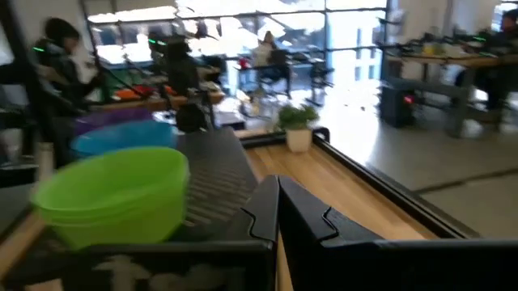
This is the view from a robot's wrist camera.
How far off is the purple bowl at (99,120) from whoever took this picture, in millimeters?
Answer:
453 millimeters.
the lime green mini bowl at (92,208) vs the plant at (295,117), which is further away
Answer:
The plant.
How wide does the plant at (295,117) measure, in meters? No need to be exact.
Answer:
0.06 meters.
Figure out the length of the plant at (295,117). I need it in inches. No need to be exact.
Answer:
4 inches.
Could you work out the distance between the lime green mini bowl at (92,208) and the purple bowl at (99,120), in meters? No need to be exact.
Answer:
0.33 meters.
